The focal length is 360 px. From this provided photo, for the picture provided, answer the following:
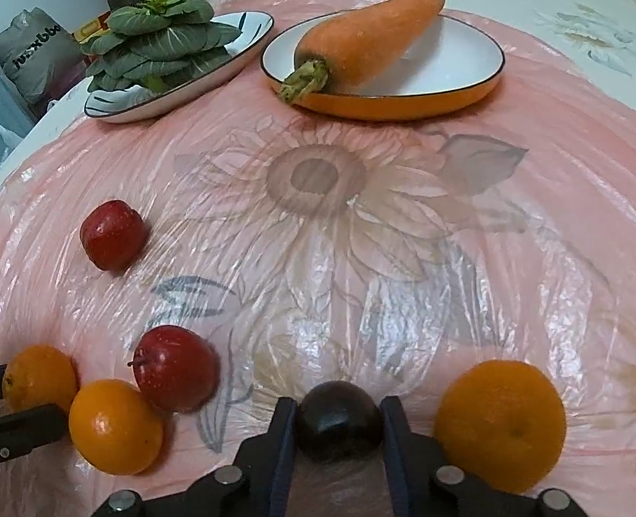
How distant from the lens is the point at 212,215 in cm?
17.1

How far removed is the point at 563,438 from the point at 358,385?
73mm

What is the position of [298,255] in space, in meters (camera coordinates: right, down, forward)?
(-0.008, -0.001, 0.150)

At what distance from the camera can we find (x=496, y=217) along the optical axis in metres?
0.14

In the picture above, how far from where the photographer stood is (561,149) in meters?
0.16

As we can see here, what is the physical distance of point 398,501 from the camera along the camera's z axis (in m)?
0.07

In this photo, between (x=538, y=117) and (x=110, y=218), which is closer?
(x=110, y=218)

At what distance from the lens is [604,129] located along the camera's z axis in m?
0.17

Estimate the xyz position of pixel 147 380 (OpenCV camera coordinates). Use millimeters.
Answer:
(-63, 42, 115)

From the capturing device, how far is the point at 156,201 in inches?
7.28

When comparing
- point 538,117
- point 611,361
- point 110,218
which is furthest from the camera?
point 538,117

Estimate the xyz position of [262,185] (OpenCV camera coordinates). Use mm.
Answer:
(-28, -37, 176)

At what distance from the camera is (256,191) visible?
0.571 feet

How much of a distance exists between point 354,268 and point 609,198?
0.463ft

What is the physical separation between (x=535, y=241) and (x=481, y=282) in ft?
0.12

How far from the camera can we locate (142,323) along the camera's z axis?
0.490ft

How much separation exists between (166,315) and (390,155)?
0.13 m

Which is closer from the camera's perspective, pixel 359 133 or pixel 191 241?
pixel 191 241

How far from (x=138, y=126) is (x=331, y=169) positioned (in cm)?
17.6

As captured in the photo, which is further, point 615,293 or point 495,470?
point 615,293

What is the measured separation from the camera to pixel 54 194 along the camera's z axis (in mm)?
217

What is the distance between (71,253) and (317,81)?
0.17 m

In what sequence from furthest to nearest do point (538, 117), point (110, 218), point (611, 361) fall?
point (538, 117) > point (110, 218) > point (611, 361)
